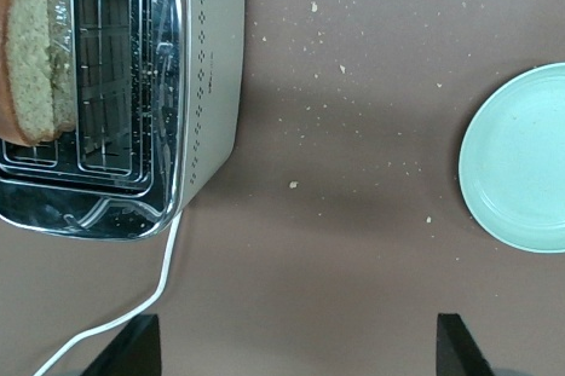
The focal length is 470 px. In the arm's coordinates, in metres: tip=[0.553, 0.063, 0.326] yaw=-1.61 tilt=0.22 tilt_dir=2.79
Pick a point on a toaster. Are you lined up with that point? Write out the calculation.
Toaster: at (207, 57)
Where the gripper would land: (340, 111)
Offset right in the picture ≈ -0.090 m
Offset up in the picture ≈ 0.072 m
Picture right, in the arm's axes = (cos(yaw), sin(yaw)) = (cos(-1.61), sin(-1.61)) = (-0.039, -0.999)
Picture up, in the arm's axes = (-sin(yaw), cos(yaw)) = (0.999, -0.039)
Move = offset right * picture right + offset up * picture up = -0.090 * (-0.039, -0.999) + 0.072 * (0.999, -0.039) = (0.075, 0.087) m
New position = tip + move = (0.553, 0.063) + (0.075, 0.087) = (0.628, 0.150) m
Distance to move = sqrt(0.075^2 + 0.087^2) = 0.115 m
Lined up (within 0.02 m)? 0.115 >= 0.02, so no
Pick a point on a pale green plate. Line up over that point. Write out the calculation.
Pale green plate: at (560, 156)
Where the gripper would land: (340, 111)
Offset right in the picture ≈ 0.225 m
Offset up in the picture ≈ -0.048 m
Picture right, in the arm's axes = (cos(yaw), sin(yaw)) = (cos(-1.61), sin(-1.61)) = (-0.039, -0.999)
Picture up, in the arm's axes = (-sin(yaw), cos(yaw)) = (0.999, -0.039)
Move = offset right * picture right + offset up * picture up = 0.225 * (-0.039, -0.999) + (-0.048) * (0.999, -0.039) = (-0.057, -0.223) m
New position = tip + move = (0.553, 0.063) + (-0.057, -0.223) = (0.496, -0.160) m
Distance to move = sqrt((-0.057)^2 + (-0.223)^2) = 0.230 m
Lined up to begin with (within 0.02 m)? 0.230 >= 0.02, so no
